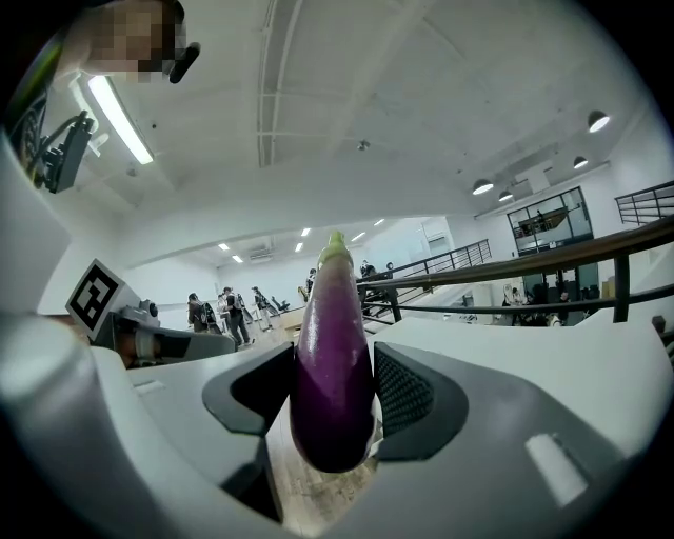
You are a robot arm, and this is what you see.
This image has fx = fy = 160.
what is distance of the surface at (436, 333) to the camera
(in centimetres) 68.6 centimetres
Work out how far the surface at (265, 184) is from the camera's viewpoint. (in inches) 96.9 inches
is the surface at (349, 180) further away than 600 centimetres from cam no
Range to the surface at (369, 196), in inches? 127.5 inches
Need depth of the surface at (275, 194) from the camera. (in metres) 2.522 metres
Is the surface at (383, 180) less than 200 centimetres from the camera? no
